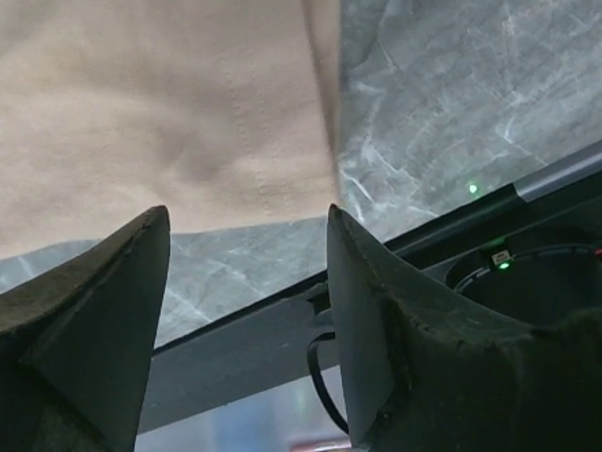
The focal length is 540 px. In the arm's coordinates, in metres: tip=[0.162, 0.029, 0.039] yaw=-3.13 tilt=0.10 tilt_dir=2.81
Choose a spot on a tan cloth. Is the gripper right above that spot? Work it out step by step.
Tan cloth: at (78, 25)
Where the gripper would land: (240, 131)
Offset right in the image ≈ -0.038 m
Offset up in the image ≈ 0.045 m
Image right, in the arm's axes = (cos(yaw), sin(yaw)) = (cos(-3.13), sin(-3.13)) = (-1.000, -0.012)
Image up, in the arm's axes = (-sin(yaw), cos(yaw)) = (0.012, -1.000)
Move = offset right × image right + offset up × image up = -0.038 × (-1.000, -0.012) + 0.045 × (0.012, -1.000) = (0.039, -0.045) m
Goal = tip + move = (0.162, 0.029) + (0.039, -0.045) = (0.201, -0.016) m
Length of the move = √(0.039² + (-0.045)²) = 0.060 m
Lined up (within 0.02 m)? 0.060 ≥ 0.02, so no
